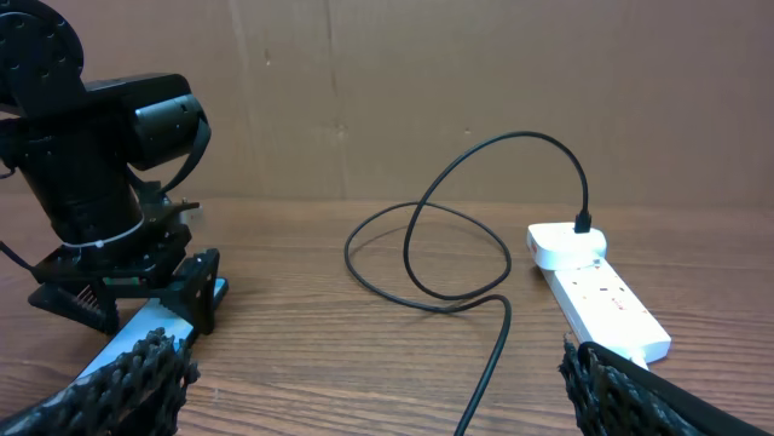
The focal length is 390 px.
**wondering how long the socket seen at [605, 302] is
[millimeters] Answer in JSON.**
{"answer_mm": 106}

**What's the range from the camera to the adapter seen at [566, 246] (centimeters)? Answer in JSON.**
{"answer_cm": 38.7}

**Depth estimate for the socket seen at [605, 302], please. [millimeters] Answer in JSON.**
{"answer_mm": 347}

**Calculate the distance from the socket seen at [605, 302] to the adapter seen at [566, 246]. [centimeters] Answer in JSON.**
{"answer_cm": 6.3}

